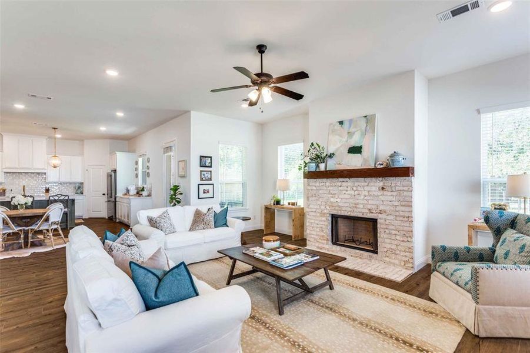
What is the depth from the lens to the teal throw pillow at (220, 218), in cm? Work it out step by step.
Opposite edges: (225, 206), (224, 227)
Real size parallel to the image plane ~ 37.0 cm
Size in the image = sqrt((225 - 224)**2 + (227 - 206)**2) = 21 px
Focal length ~ 260 px
Depth = focal length * real size / size in the image = 260 * 37.0 / 21 = 458.1 cm
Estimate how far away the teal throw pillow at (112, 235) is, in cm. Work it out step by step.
Opposite edges: (104, 234), (126, 230)
Real size parallel to the image plane ~ 23.0 cm
Size in the image = sqrt((126 - 104)**2 + (234 - 230)**2) = 22 px
Depth = focal length * real size / size in the image = 260 * 23.0 / 22 = 271.8 cm
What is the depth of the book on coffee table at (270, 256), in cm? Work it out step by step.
Opposite edges: (253, 255), (283, 255)
Real size parallel to the image plane ~ 35.3 cm
Size in the image = 283 - 253 = 30 px
Depth = focal length * real size / size in the image = 260 * 35.3 / 30 = 305.9 cm
